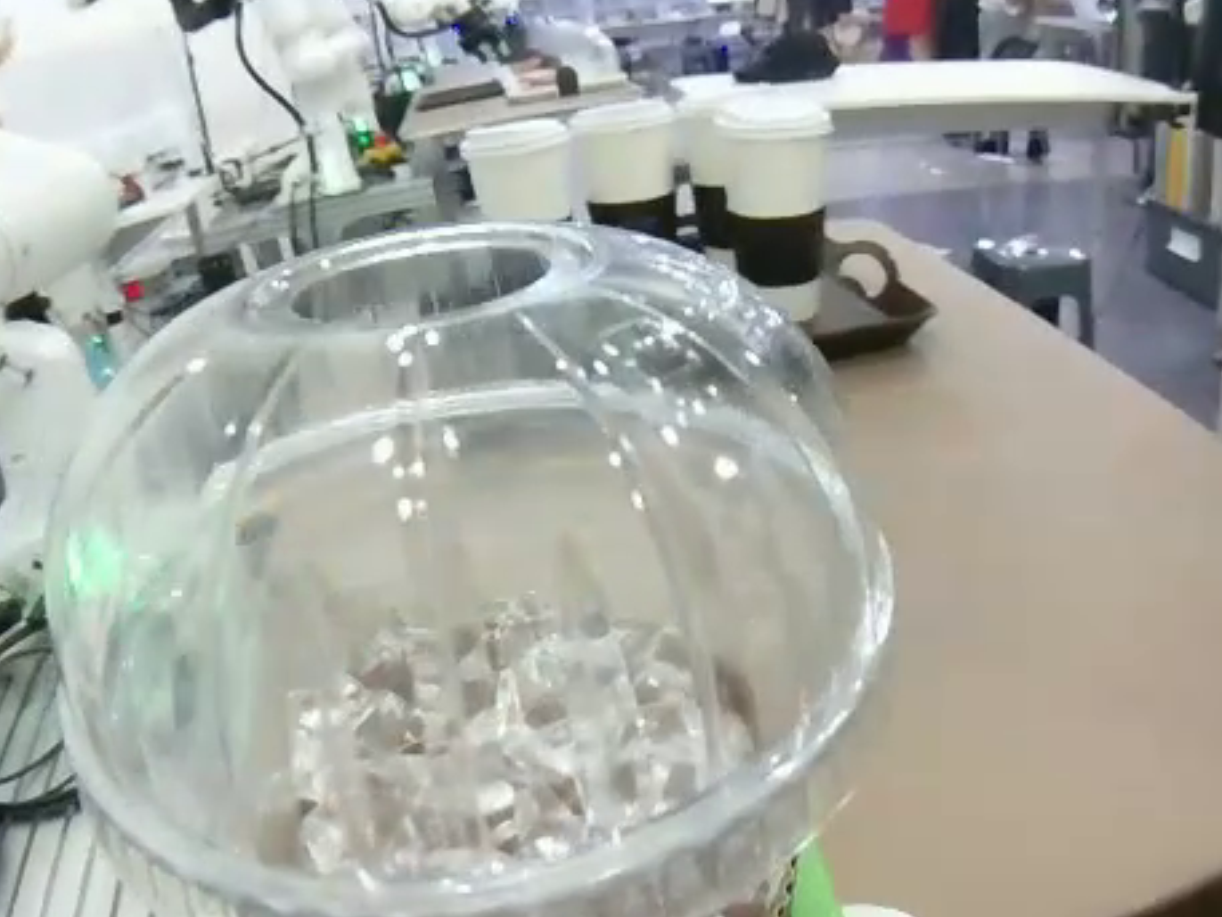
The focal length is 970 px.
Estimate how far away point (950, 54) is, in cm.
502.3
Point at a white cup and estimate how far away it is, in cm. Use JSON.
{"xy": [627, 161], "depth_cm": 75.6}
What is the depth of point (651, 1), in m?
6.005
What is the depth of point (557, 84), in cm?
221.6
